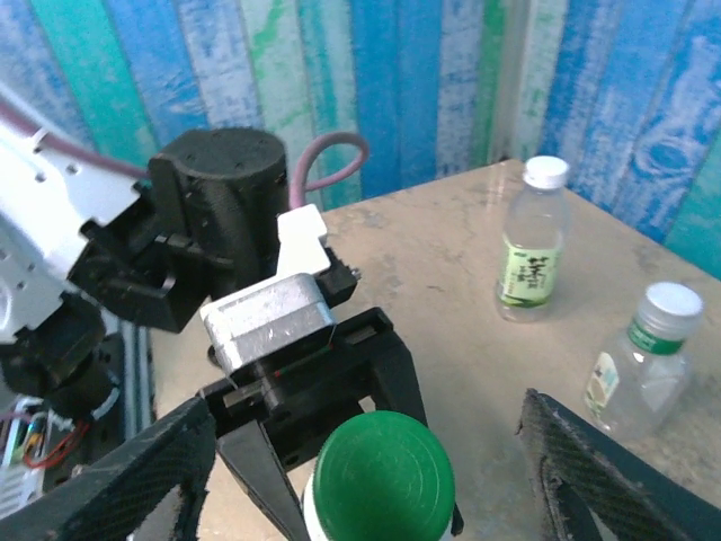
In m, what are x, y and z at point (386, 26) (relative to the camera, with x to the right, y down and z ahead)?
(0.042, -0.381, 0.693)

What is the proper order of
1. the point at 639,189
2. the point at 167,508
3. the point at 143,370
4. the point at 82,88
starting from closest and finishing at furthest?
the point at 167,508 → the point at 143,370 → the point at 82,88 → the point at 639,189

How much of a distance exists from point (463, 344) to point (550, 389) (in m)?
0.105

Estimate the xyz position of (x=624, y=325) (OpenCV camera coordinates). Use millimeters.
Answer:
(318, 69, 527)

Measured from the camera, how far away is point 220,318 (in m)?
0.151

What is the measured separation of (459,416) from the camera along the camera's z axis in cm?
45.1

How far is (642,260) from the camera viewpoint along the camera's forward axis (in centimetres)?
61.3

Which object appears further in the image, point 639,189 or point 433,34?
point 433,34

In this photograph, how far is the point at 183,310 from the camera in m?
0.276

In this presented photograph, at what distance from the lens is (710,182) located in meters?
0.570

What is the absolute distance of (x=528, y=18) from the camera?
0.755m

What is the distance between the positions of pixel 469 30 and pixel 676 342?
0.623m

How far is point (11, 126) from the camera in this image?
25.4 cm

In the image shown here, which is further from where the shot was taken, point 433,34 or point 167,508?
point 433,34

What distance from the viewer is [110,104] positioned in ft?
1.979

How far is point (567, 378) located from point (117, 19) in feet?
2.264

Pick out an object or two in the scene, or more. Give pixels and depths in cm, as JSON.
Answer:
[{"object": "cap", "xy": [383, 475], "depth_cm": 11.9}]

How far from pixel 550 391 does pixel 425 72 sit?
0.564 meters
